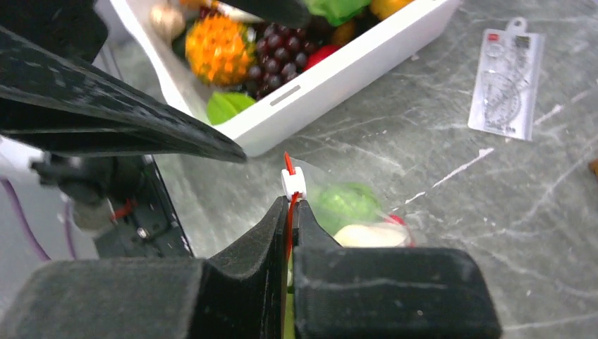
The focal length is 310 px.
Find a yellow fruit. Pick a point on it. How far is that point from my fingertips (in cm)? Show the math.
Where the fingertips would meet: at (292, 206), depth ≈ 14.9 cm
Yellow fruit: at (218, 44), depth ≈ 41.4 cm
Ahead = object depth - fingertip depth = 41.4 - 14.9 = 26.5 cm
Right of the fingertips ≈ -11.0 cm
Down from the fingertips ≈ -18.7 cm
Distance = √(ahead² + right² + down²) = √(26.5² + (-11.0)² + (-18.7)²) = 34.2 cm
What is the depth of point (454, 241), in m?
0.39
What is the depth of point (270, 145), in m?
0.43
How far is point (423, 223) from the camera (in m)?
0.40
